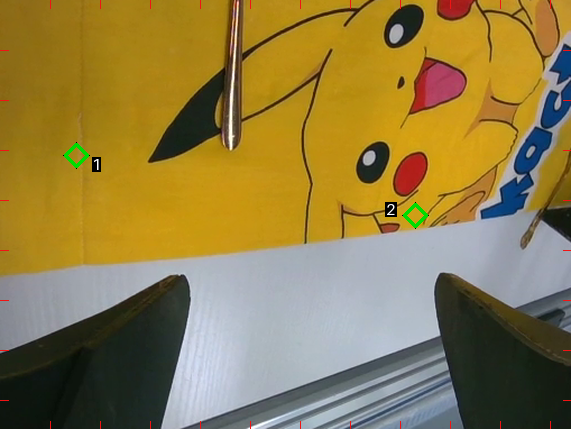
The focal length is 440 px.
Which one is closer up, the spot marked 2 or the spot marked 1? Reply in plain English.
The spot marked 1 is nearer the lens.
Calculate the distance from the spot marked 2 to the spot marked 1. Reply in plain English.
Estimated: 25.3 cm.
